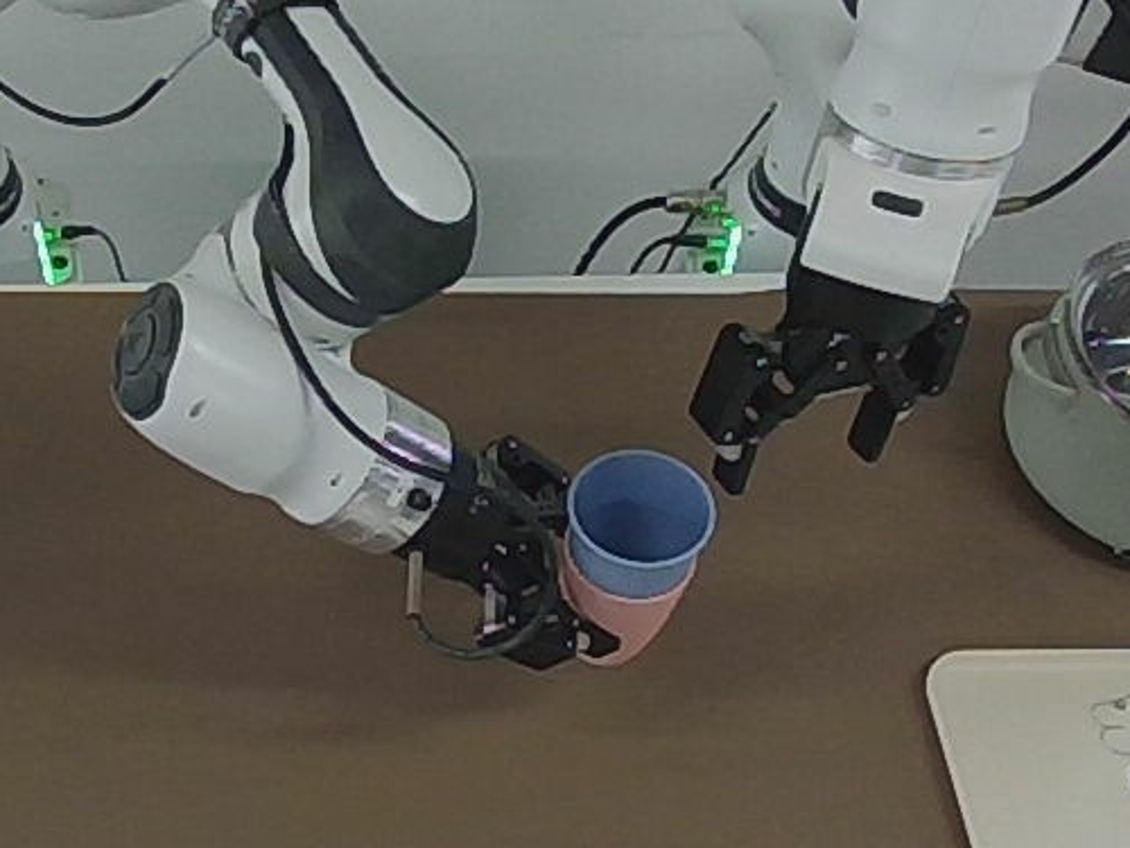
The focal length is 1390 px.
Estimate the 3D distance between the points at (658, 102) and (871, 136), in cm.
132.3
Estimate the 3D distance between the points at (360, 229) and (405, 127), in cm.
6.1
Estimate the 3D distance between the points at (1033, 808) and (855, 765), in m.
0.120
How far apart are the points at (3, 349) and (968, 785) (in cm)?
84.3
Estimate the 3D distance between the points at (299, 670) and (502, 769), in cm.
16.6
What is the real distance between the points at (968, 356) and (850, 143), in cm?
66.5
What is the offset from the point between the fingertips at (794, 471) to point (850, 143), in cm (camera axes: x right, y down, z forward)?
-2.3, -13.5, -16.6
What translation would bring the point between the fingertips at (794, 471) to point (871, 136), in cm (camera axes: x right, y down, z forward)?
-1.5, -13.6, -17.1
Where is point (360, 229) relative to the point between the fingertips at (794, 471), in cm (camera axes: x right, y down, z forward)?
-24.1, -11.2, -10.1
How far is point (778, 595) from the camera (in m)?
1.060
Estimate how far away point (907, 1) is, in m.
0.567
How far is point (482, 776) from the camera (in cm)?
96.8
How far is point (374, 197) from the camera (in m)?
0.675
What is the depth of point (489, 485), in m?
0.786
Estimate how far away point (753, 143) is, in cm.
134.4
